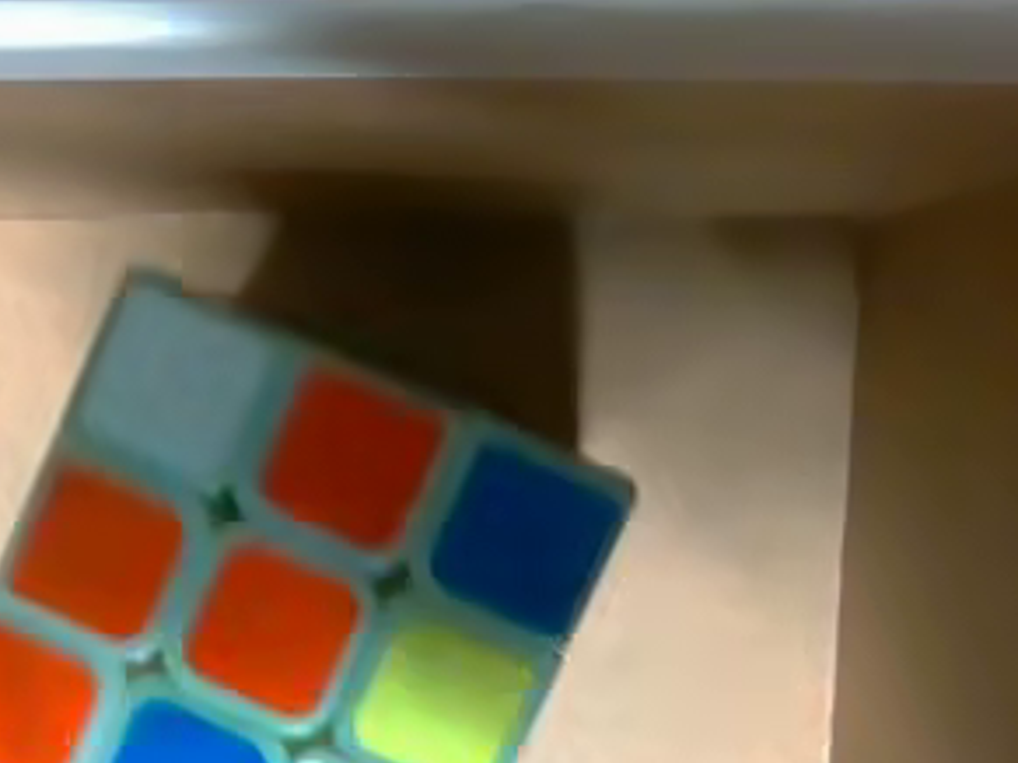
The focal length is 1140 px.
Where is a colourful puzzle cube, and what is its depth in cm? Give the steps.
Position in the image: (278, 621)
Endpoints: (28, 505), (526, 736)
Size in pixels = √((526 − 28)² + (736 − 505)²) = 549 px
Physical size ≈ 5.6 cm
Distance = focal length × physical size / size in pixels = 1140 × 5.6 / 549 = 11.6 cm
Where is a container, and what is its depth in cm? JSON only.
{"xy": [334, 33], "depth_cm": 7.3}
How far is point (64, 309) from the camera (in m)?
0.172
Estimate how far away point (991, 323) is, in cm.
12.3
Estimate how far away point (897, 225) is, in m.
0.149
